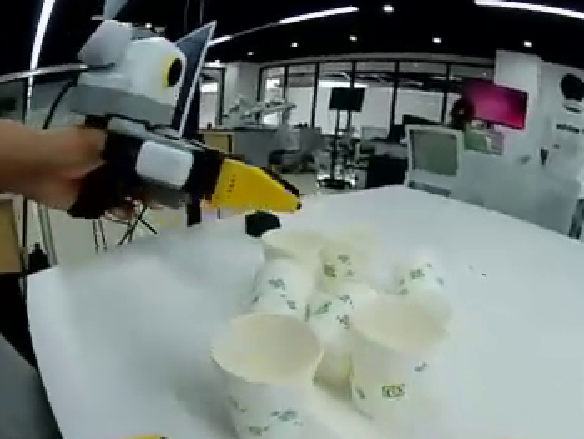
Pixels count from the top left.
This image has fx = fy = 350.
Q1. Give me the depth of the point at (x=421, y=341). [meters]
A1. 0.220 m

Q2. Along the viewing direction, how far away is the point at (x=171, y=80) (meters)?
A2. 0.241 m

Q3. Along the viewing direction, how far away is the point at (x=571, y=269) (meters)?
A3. 0.581 m

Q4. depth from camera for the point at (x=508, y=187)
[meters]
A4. 0.999 m

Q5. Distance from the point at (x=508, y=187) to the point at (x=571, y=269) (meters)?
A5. 0.480 m

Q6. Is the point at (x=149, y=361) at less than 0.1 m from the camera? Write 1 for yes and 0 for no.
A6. 0

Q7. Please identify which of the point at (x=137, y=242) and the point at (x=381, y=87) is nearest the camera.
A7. the point at (x=137, y=242)

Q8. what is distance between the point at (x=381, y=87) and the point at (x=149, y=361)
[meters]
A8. 5.645 m

